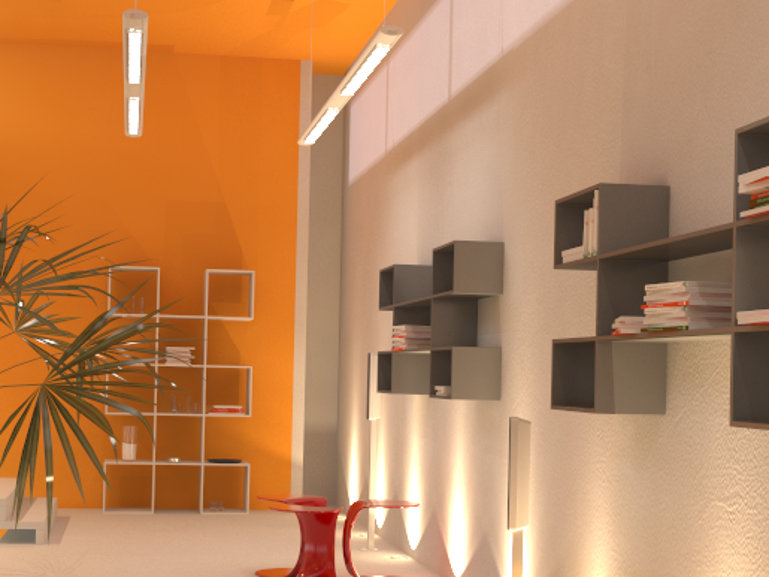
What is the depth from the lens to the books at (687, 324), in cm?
396.1
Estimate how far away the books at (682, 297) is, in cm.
397.1
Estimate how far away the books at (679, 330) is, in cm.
395.7
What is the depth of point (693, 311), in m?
3.954
